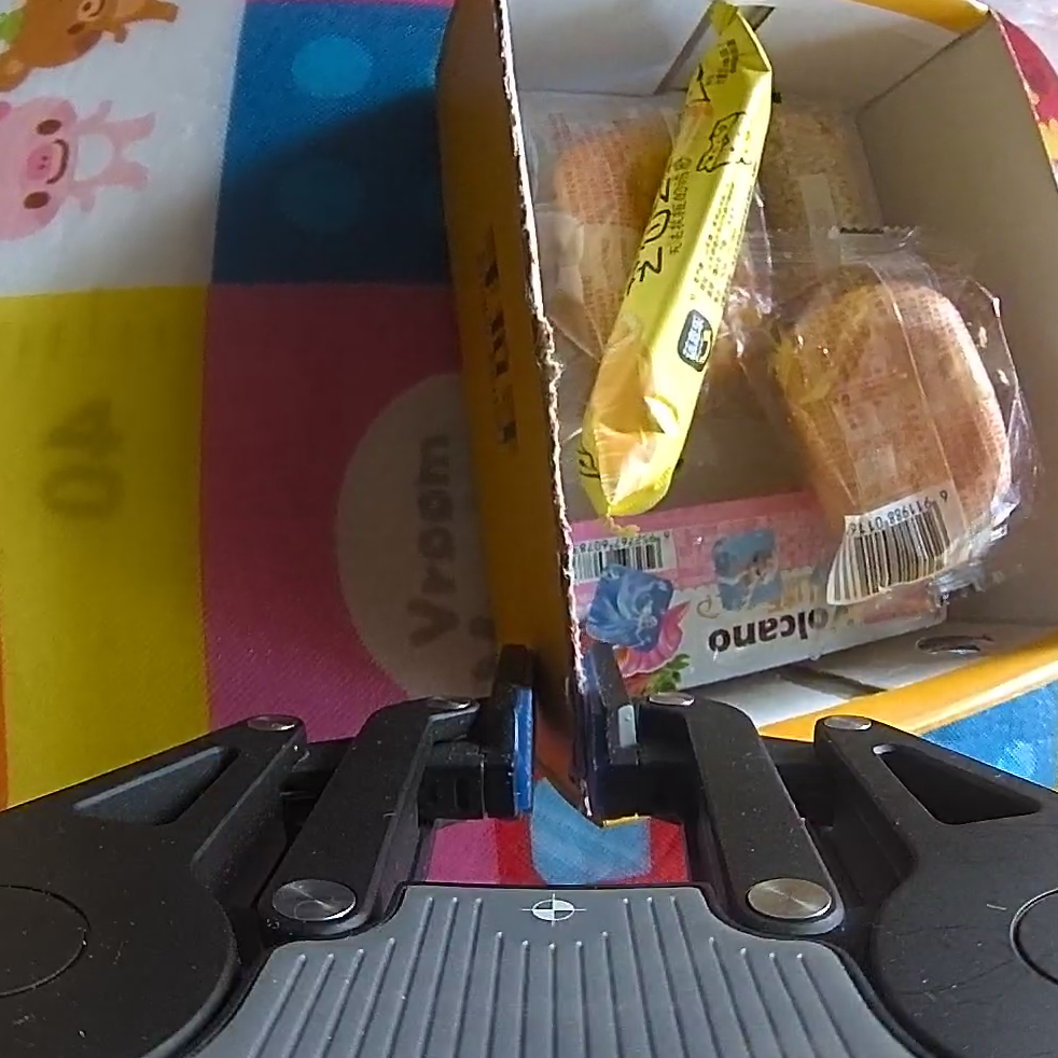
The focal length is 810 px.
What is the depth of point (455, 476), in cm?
20.9
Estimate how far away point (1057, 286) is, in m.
0.19
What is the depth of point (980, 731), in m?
0.25
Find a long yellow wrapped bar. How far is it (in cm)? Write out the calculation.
Pixel: (683, 267)
Endpoints: (638, 249), (732, 278)
Size in the image = √((732 − 638)² + (278 − 249)²) = 98 px
Physical size ≈ 2.1 cm
Distance = focal length × physical size ÷ size in the image = 810 × 2.1 ÷ 98 = 17.4 cm
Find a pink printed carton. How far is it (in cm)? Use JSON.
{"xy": [748, 585], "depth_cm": 19.9}
